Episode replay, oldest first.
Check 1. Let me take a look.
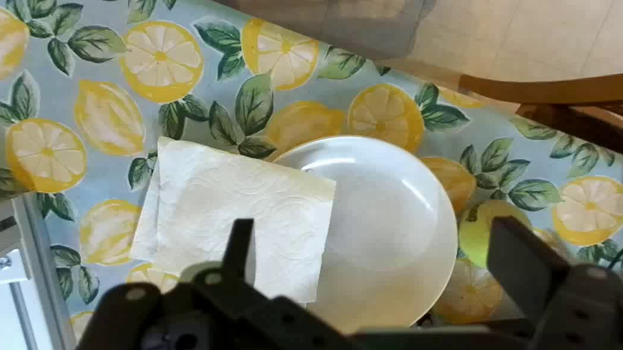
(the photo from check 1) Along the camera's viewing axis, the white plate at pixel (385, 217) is 437mm out.
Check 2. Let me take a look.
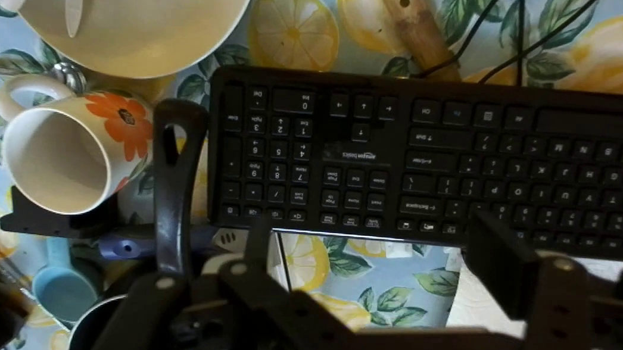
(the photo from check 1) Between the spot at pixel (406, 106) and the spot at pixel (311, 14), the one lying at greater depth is the spot at pixel (311, 14).
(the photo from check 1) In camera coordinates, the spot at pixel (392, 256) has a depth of 452mm.
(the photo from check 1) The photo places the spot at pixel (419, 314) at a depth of 446mm.
